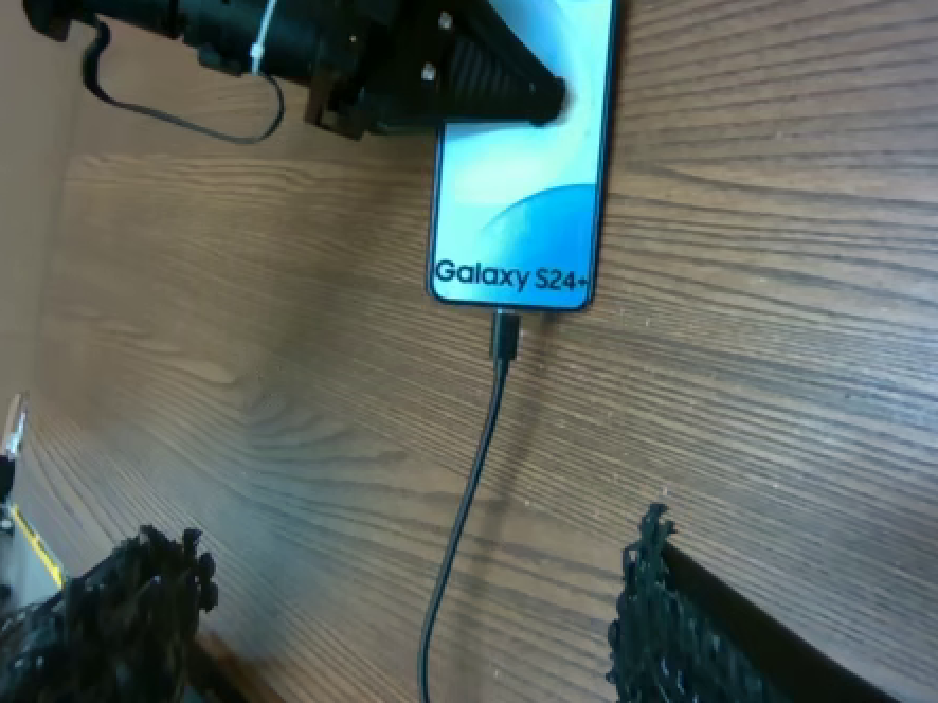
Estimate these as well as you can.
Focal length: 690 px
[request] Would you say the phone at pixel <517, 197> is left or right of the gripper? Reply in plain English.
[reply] From the hand's current position, the phone at pixel <517, 197> is to the right.
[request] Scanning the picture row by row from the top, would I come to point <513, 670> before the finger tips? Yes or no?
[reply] No.
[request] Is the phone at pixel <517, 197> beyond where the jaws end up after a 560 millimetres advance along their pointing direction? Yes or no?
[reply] No
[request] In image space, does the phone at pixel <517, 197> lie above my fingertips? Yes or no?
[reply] Yes.
